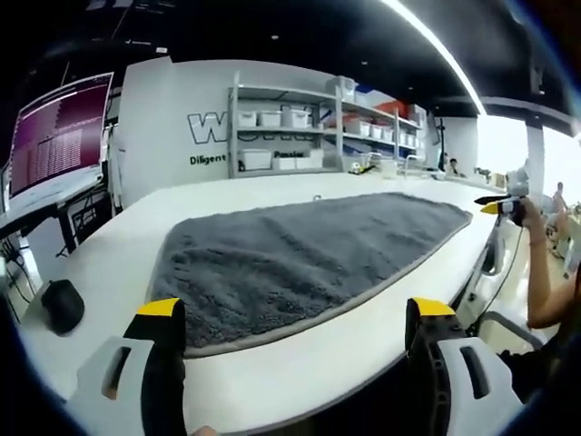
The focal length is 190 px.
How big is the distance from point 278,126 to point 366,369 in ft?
8.425

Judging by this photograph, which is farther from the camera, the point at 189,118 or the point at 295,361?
the point at 189,118

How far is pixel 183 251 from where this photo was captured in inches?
8.90

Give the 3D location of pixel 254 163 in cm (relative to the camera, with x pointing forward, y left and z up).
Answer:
(243.7, 51.7, 69.8)

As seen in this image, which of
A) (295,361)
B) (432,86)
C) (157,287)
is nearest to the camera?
(295,361)

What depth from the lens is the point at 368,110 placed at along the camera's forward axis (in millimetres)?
2860

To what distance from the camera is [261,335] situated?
11.9 centimetres

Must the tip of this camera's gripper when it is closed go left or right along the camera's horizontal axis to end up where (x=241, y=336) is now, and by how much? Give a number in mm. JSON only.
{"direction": "left", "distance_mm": 35}

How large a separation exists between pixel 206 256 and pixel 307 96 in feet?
9.475

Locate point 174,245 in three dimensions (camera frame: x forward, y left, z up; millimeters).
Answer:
(247, 178, -43)

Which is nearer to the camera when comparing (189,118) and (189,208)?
(189,208)

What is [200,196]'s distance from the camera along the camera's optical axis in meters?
0.641

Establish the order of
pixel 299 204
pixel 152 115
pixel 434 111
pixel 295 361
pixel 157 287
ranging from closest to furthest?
pixel 295 361
pixel 157 287
pixel 299 204
pixel 152 115
pixel 434 111

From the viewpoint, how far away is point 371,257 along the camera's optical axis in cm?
21.9

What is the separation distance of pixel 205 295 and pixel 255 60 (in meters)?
3.386

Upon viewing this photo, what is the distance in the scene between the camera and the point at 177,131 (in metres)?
2.142

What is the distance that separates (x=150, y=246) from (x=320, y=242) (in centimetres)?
27.2

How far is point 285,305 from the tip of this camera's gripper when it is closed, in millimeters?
34

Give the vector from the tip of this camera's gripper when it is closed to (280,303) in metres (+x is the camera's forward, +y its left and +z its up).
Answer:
(0.026, 0.009, -0.023)

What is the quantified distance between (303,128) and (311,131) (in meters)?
0.121

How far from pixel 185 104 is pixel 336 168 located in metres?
2.417

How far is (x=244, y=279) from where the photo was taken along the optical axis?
18.2 centimetres

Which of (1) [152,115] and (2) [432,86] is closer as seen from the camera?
(1) [152,115]

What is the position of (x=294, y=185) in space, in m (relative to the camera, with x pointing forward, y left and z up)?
(0.803, -0.003, 0.131)

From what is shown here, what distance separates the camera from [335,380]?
0.084 m

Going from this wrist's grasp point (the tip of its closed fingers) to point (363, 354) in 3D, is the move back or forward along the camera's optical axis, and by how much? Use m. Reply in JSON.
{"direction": "back", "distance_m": 0.025}

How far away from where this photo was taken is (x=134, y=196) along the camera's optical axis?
2.001 meters
